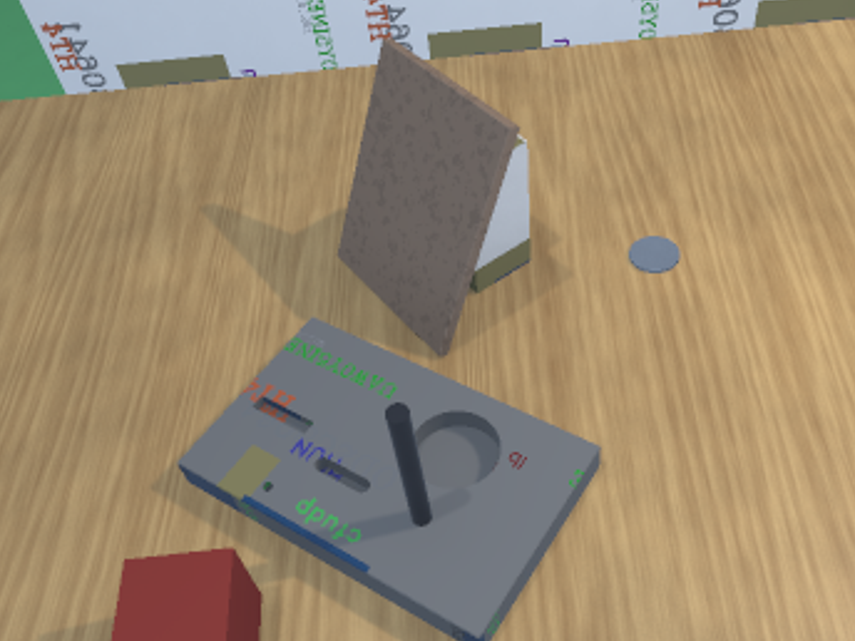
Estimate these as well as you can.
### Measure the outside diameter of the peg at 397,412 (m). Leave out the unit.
0.007

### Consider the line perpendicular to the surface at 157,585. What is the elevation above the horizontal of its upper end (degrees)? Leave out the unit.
90

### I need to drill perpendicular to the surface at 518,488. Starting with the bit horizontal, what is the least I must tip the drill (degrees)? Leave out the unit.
90

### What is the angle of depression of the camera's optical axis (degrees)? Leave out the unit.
48

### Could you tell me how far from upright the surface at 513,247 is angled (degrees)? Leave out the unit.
0

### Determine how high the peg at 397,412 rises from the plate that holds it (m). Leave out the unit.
0.062

